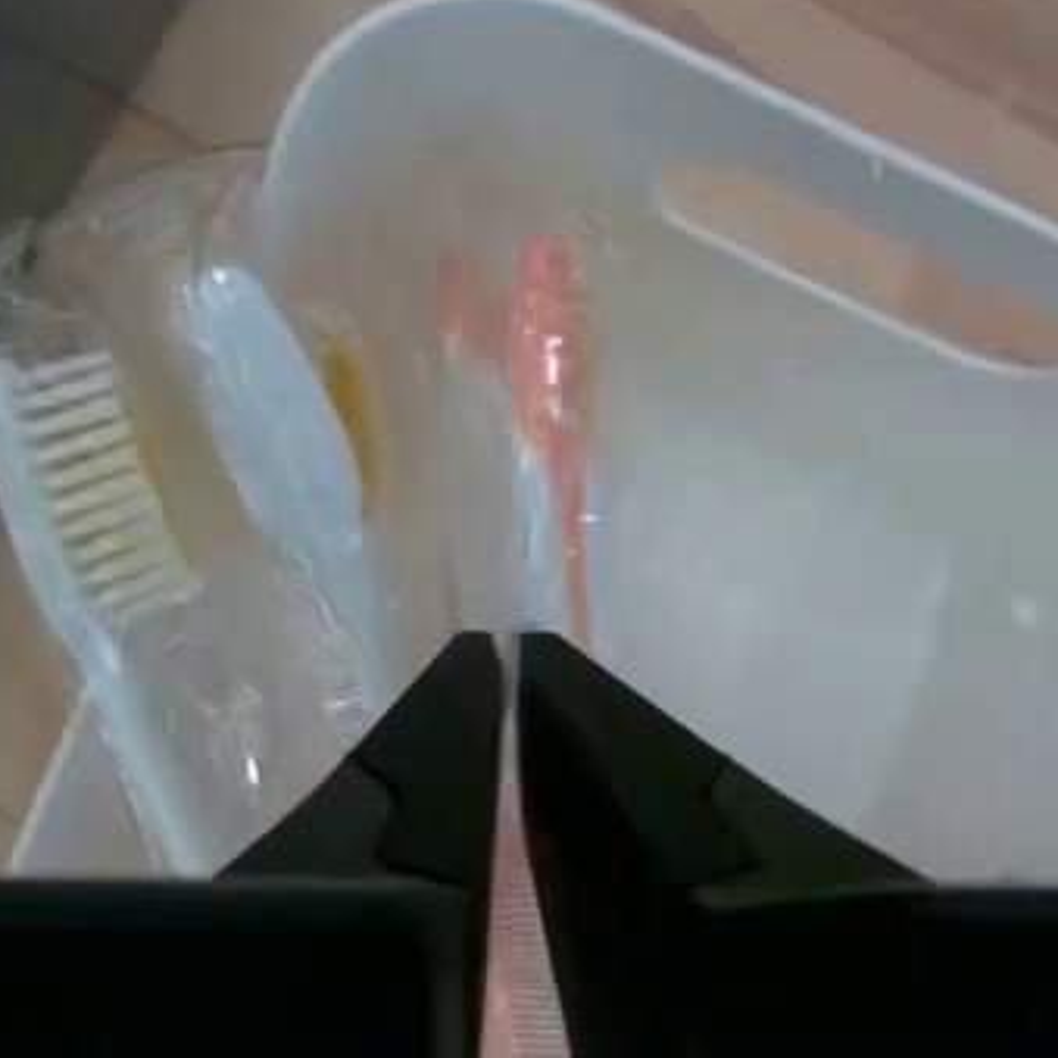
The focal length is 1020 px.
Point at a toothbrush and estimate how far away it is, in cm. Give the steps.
Position in the image: (54, 435)
Edges: (55, 627), (193, 577)
Apparent span = √((193 − 55)² + (627 − 577)²) = 147 px
Real span ≈ 1.5 cm
Depth = focal length × real span ÷ apparent span = 1020 × 1.5 ÷ 147 = 10.4 cm
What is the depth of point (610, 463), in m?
0.18
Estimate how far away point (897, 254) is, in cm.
18.9
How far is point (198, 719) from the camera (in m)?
0.11
